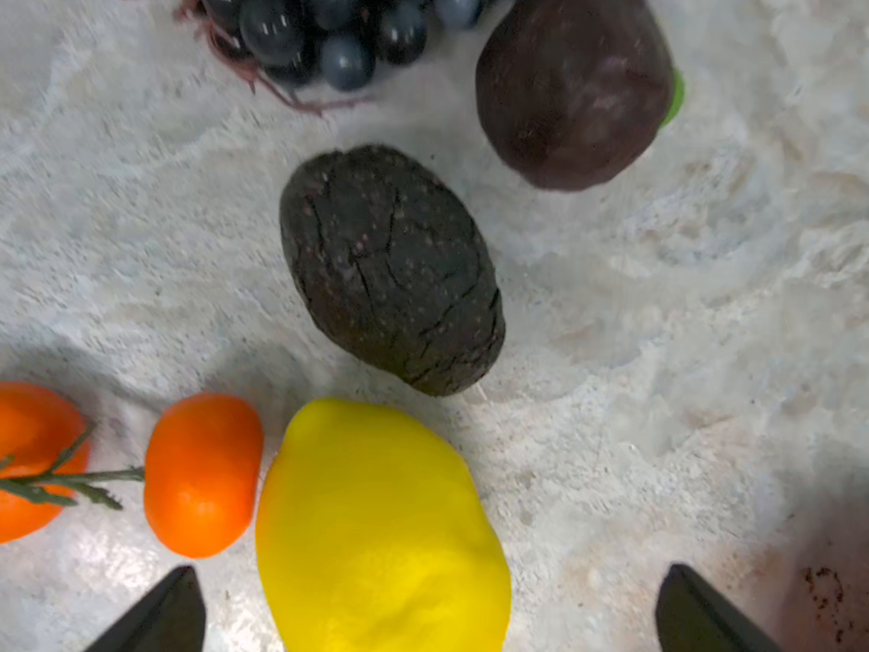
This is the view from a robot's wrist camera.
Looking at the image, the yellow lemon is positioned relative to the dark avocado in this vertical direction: down.
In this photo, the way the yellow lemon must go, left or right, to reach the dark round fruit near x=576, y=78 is right.
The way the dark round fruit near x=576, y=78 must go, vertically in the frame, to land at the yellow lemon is down.
